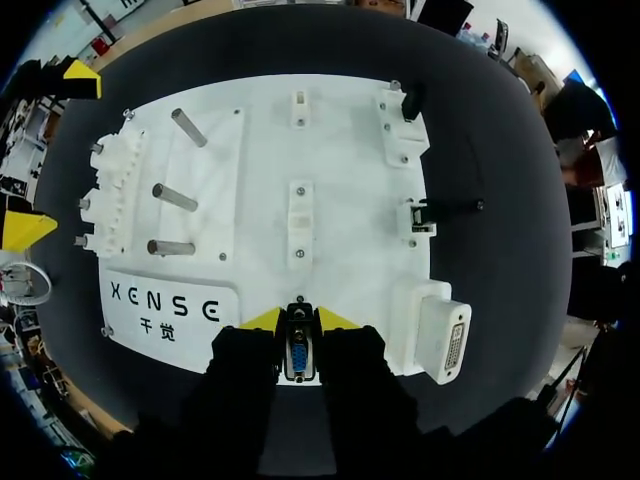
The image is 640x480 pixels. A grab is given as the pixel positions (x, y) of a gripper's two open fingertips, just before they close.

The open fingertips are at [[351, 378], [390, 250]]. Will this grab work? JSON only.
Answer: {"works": false, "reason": "misses"}

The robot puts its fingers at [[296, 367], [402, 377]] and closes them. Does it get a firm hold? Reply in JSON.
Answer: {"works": false, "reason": "finger_hits_object"}

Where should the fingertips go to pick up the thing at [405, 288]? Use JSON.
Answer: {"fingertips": [[404, 383], [448, 270]]}

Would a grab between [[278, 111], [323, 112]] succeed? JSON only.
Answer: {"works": true}

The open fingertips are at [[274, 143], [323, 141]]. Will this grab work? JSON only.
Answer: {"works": false, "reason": "misses"}

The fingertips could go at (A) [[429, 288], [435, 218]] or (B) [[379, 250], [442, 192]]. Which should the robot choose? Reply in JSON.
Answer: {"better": "B", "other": "finger_hits_object"}

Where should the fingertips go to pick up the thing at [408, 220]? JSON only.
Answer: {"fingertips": [[405, 188], [423, 255]]}

